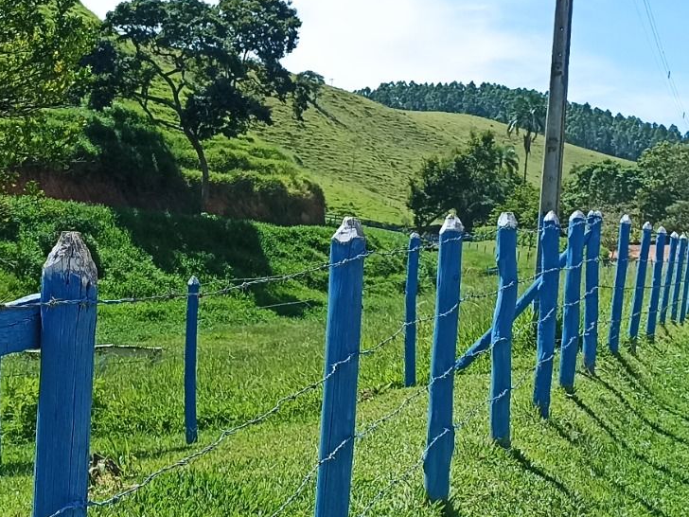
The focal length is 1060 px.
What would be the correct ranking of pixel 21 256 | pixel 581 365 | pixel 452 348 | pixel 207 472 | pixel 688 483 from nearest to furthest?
pixel 452 348 < pixel 207 472 < pixel 688 483 < pixel 581 365 < pixel 21 256

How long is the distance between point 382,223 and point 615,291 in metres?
50.1

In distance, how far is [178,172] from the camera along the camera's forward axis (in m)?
44.1

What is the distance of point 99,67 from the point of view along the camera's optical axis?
41243 mm

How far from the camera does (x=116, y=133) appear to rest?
4241cm

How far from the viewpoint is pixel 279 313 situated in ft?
101

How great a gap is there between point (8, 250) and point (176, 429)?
17381 millimetres

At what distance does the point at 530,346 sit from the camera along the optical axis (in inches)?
553

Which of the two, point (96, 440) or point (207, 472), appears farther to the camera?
point (96, 440)

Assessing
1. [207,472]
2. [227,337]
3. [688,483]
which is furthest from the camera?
[227,337]

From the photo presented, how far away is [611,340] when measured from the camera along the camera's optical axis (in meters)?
13.8

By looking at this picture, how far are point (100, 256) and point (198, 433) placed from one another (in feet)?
62.7

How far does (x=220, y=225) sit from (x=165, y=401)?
2338 centimetres

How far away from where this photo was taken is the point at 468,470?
7.02 meters

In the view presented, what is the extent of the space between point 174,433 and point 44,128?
15.0 ft

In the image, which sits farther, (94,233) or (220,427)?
(94,233)

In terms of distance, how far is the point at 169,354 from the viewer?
18640 millimetres

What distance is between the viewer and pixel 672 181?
84.6m

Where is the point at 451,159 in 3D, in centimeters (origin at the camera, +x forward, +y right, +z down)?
(5733, 541, -518)

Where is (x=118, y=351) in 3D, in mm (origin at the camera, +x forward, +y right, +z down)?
(18455, -4004, 1658)

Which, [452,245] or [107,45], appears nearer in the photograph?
[452,245]

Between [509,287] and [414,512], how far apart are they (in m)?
2.11

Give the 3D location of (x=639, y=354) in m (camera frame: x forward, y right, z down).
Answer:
(14.64, 3.75, 1.25)
